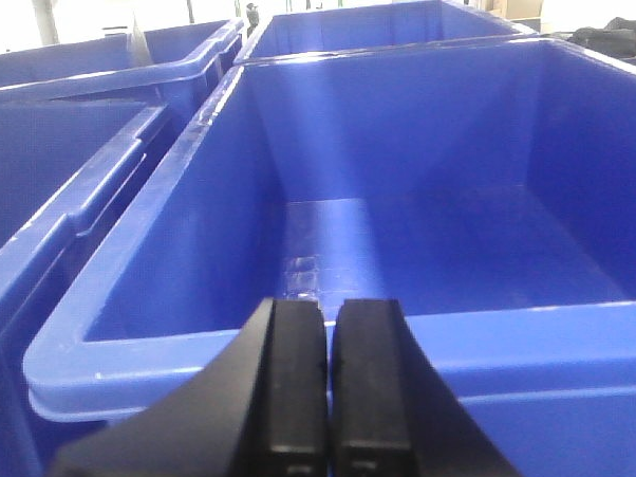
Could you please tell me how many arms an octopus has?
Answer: Eight
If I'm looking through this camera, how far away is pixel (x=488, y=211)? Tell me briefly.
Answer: 57.6 centimeters.
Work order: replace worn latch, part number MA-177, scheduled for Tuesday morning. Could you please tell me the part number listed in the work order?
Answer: MA-177
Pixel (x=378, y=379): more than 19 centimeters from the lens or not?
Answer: No.
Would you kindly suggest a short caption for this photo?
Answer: Robot gripper over an empty blue bin
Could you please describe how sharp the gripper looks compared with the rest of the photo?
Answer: The dark gripper at the bottom looks blurry, while the area beyond it is clearer.
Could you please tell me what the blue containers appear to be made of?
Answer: Plastic
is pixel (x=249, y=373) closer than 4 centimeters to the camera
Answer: No.
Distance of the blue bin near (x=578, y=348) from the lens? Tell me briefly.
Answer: It's 15.5 centimeters away.
